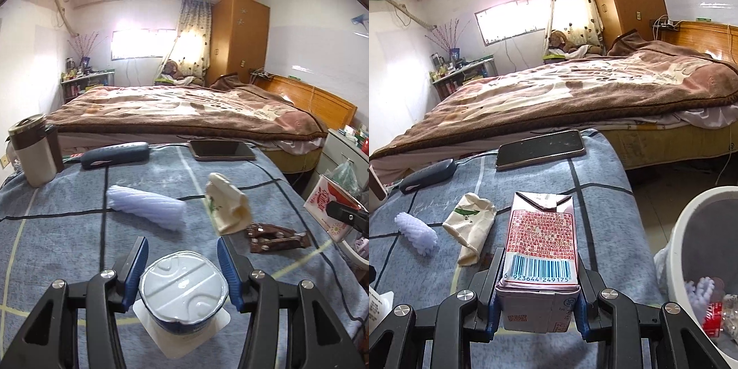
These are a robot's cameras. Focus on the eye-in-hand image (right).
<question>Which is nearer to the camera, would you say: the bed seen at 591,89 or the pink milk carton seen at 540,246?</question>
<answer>The pink milk carton</answer>
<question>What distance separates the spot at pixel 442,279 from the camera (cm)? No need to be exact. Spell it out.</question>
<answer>Twenty-one centimetres</answer>
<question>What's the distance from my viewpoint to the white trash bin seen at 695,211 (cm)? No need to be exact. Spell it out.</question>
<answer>Twenty-one centimetres</answer>
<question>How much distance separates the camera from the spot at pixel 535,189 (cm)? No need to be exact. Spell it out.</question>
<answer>Thirty centimetres</answer>
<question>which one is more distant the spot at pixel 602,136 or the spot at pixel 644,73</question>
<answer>The spot at pixel 644,73</answer>
